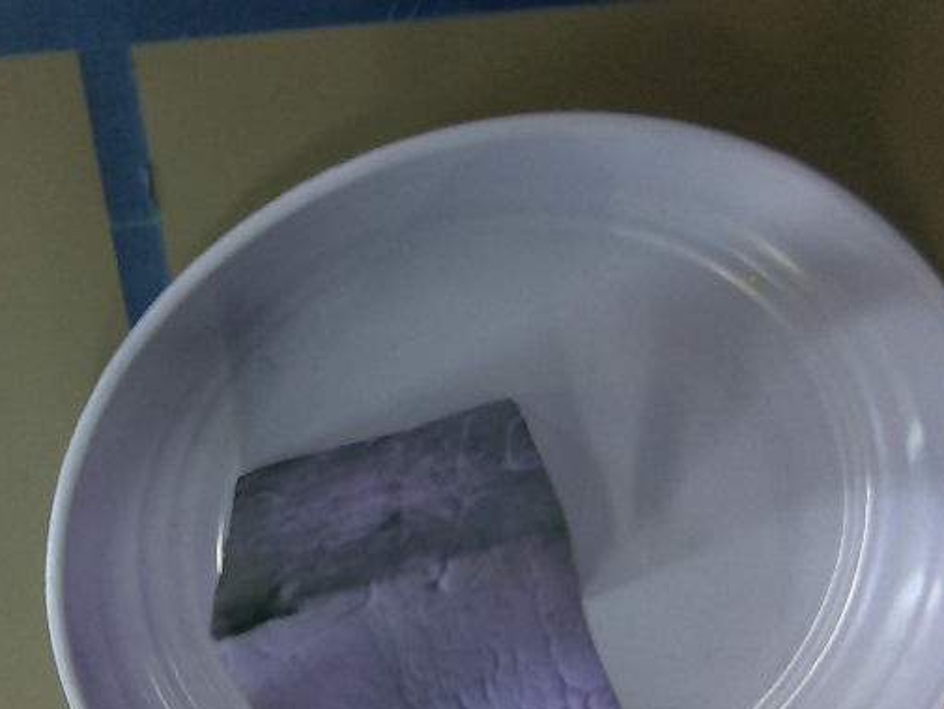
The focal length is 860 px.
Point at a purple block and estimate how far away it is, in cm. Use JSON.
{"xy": [427, 655], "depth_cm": 13.9}
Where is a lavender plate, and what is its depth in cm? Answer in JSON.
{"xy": [707, 375], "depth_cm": 18.6}
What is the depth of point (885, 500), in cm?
19.2
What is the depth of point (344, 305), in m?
0.17
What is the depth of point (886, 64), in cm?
16.8
